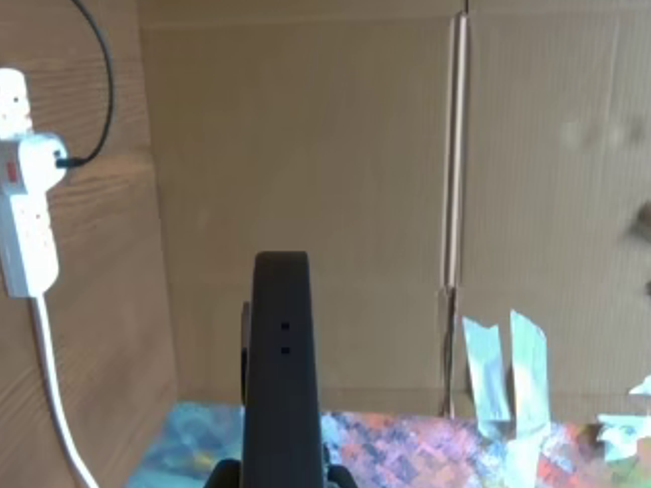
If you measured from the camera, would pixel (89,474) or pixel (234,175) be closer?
pixel (89,474)

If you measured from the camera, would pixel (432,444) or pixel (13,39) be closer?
pixel (13,39)

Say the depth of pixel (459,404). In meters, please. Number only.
1.040

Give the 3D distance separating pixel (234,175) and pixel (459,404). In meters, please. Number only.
0.502

